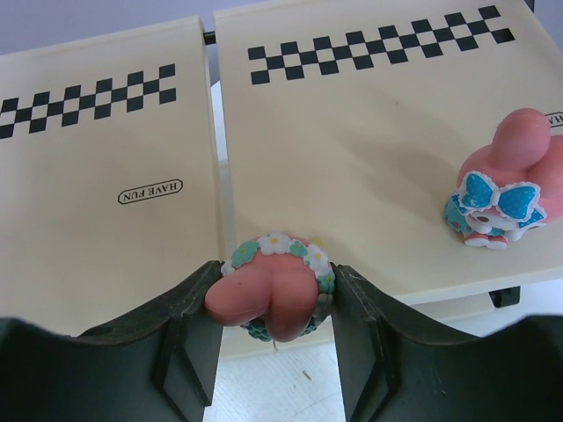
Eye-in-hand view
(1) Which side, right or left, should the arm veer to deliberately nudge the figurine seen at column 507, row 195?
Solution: right
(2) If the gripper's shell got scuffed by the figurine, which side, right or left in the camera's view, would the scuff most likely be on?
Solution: right
